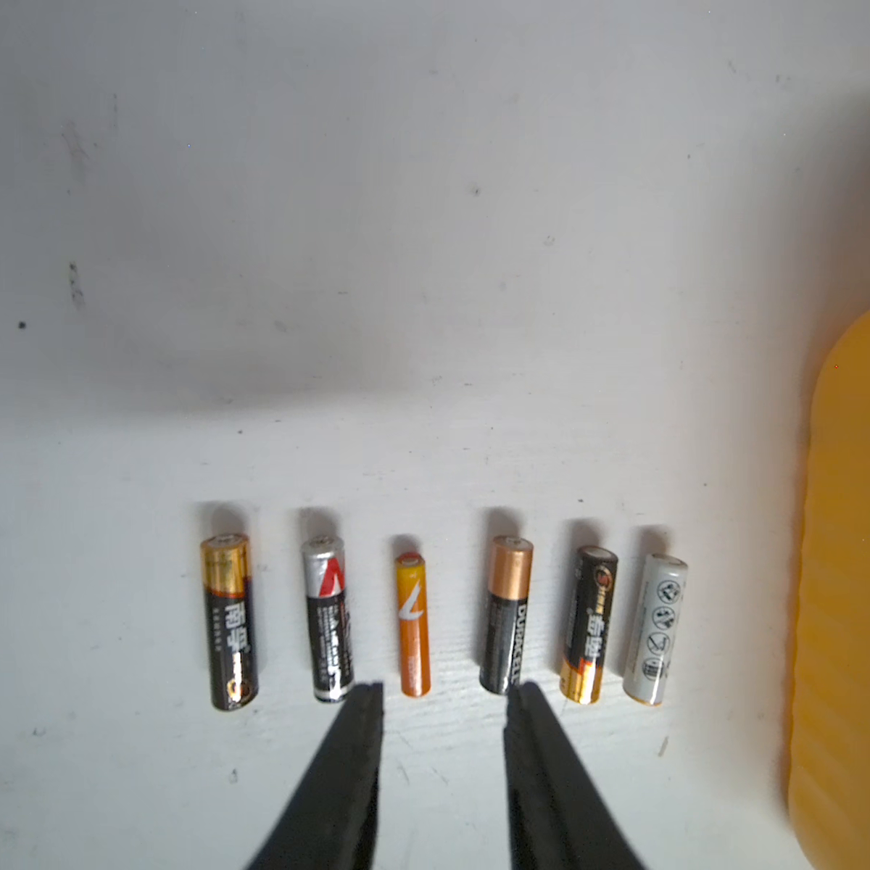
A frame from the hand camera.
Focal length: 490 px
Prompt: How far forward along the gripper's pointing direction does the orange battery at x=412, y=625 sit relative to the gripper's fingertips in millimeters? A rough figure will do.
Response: Something like 53 millimetres.

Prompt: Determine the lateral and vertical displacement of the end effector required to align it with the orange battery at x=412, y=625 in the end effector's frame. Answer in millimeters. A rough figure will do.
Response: It's 12 millimetres left and 38 millimetres down.

